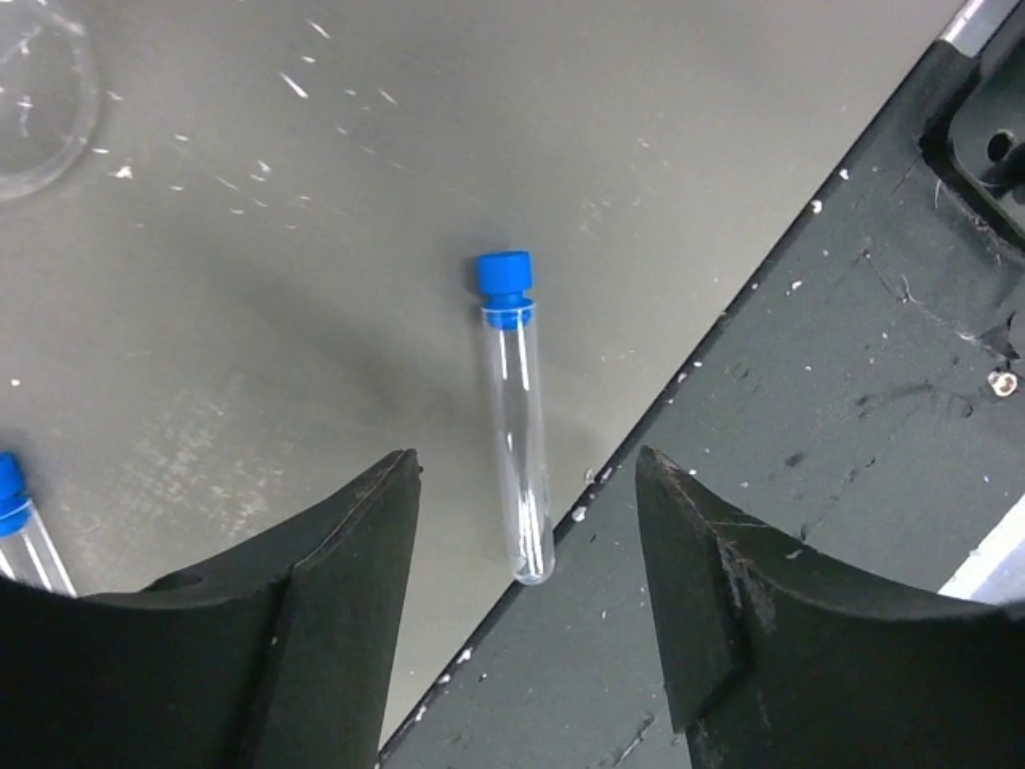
<question>How far off is the blue-capped test tube at [503, 279] from whoever took this picture? A rough figure will do.</question>
<answer>15 centimetres</answer>
<question>Is the blue-capped test tube at [503, 279] small enough across to fit a 3 centimetres opening?</question>
<answer>Yep</answer>
